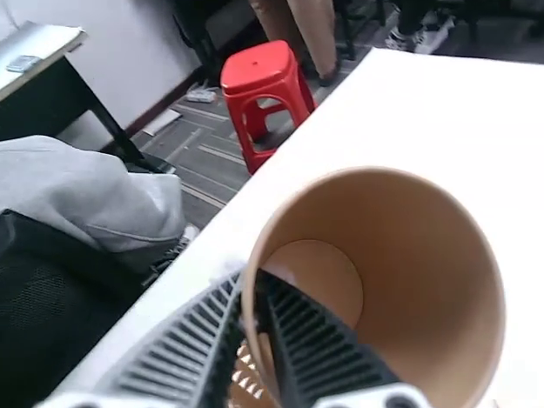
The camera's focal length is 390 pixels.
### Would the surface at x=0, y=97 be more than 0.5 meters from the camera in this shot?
Yes.

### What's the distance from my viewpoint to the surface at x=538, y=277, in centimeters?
~34.6 centimeters.

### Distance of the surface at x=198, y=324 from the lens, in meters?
~0.102 meters.

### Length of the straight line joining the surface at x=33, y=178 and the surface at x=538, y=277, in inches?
~21.0 inches.

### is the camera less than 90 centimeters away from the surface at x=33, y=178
Yes.

